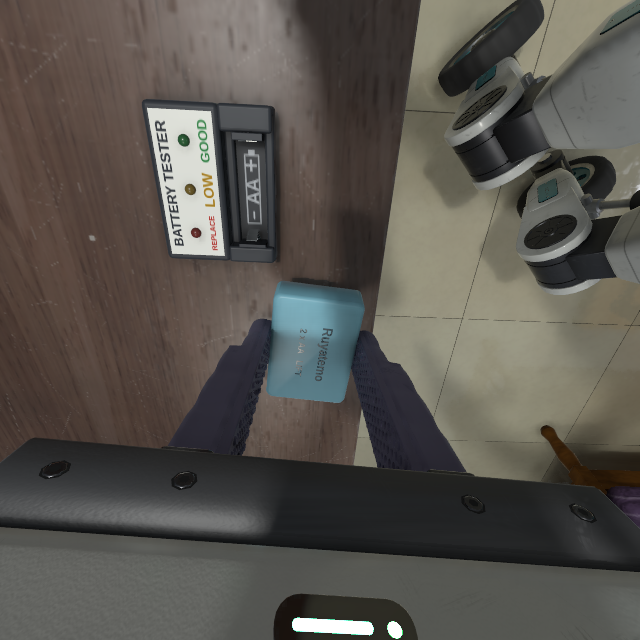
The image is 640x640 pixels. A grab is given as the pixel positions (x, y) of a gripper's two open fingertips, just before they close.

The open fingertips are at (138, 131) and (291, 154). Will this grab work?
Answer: Yes

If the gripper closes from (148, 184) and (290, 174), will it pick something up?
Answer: Yes

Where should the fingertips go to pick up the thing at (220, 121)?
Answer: [[144, 182], [295, 190]]

